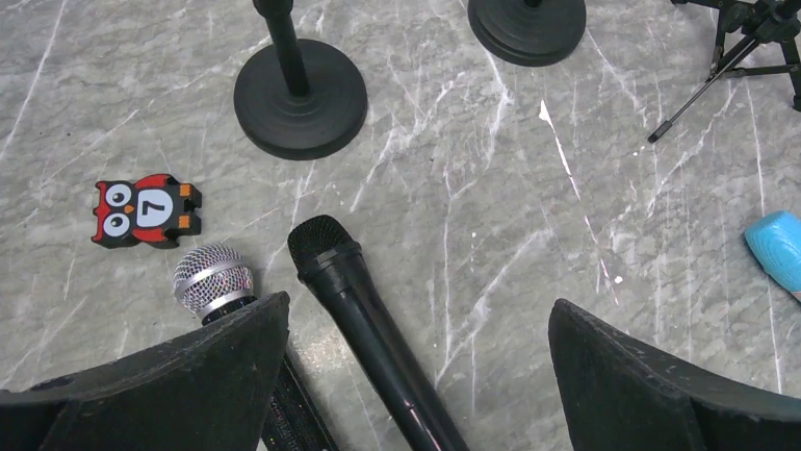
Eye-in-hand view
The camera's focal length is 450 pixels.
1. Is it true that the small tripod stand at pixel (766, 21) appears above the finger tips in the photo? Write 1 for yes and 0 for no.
1
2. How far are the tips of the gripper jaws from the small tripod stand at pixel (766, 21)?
40.0 centimeters
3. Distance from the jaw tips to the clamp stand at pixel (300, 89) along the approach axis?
24.9 centimeters
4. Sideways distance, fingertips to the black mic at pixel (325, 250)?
left 7.2 centimeters
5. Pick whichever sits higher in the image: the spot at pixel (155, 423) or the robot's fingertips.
the robot's fingertips
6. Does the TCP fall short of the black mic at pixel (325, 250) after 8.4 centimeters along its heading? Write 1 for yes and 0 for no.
1
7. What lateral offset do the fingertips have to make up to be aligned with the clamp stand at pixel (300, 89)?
left 10.6 centimeters
